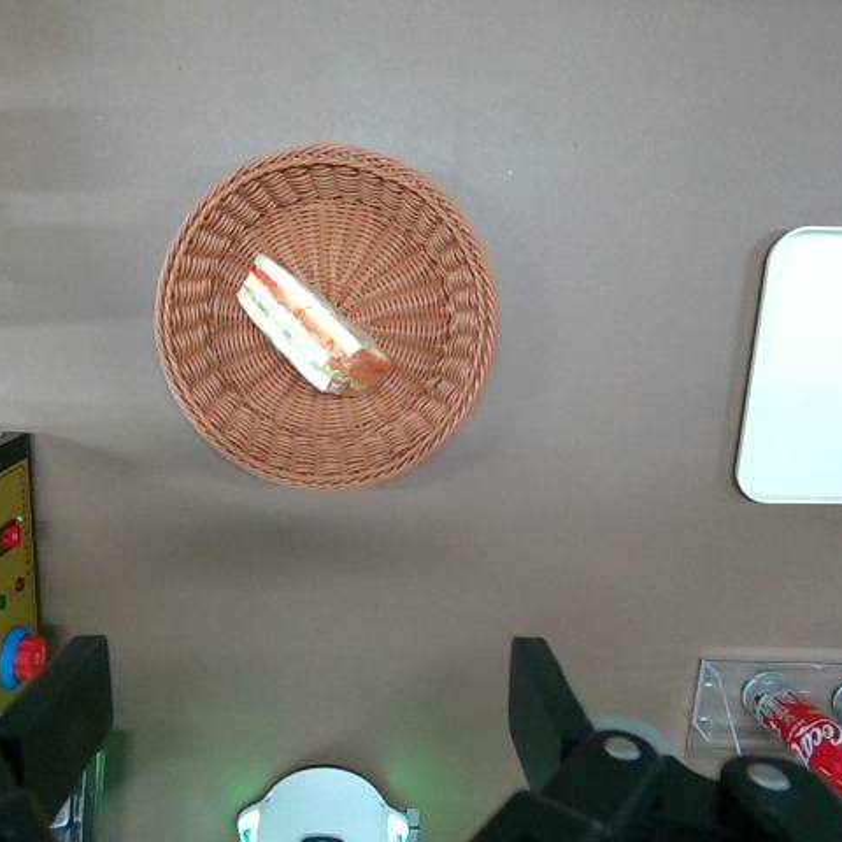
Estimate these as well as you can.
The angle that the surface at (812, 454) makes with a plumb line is 90 deg.
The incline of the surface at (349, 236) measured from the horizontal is 2 deg.
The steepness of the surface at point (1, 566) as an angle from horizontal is 89 deg.
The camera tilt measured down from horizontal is 77 deg.
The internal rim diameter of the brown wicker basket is 27.5 centimeters.
